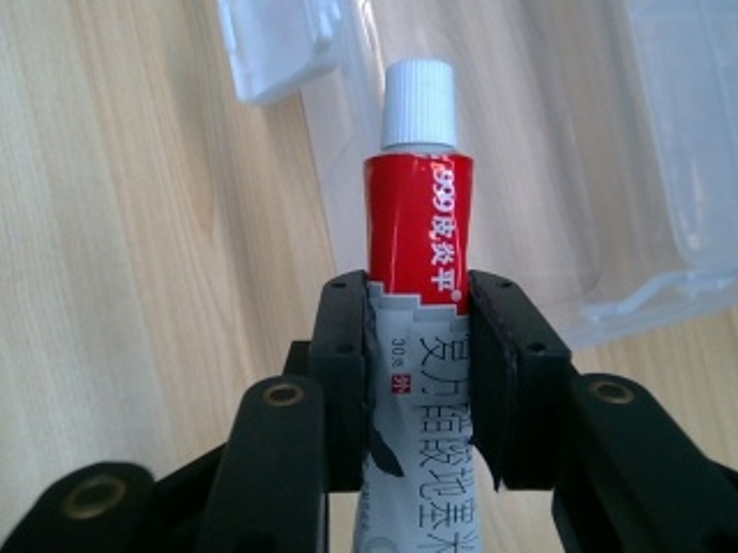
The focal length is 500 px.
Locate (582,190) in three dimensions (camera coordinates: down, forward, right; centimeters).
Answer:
(-5.6, 32.3, 13.8)

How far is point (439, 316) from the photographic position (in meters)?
0.088

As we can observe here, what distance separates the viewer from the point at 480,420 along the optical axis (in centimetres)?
8.5

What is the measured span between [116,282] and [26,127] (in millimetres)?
83

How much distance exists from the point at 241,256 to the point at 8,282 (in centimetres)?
10.3

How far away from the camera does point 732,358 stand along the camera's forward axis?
1.150 feet

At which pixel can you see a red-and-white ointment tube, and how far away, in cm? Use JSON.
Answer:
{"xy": [418, 217], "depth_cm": 8.7}

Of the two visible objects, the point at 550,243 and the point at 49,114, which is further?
the point at 550,243

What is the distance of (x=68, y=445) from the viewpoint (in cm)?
22.9

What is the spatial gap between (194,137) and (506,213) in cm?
18.2

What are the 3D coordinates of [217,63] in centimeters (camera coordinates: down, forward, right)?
(-11.2, 26.3, -7.9)

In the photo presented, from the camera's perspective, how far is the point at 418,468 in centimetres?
8.8

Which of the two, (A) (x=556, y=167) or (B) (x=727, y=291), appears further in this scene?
(B) (x=727, y=291)

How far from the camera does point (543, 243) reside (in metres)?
0.311

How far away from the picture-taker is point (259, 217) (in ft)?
0.861

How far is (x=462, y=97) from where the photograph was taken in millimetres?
302

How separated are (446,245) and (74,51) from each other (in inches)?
9.60

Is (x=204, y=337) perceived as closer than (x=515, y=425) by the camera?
No
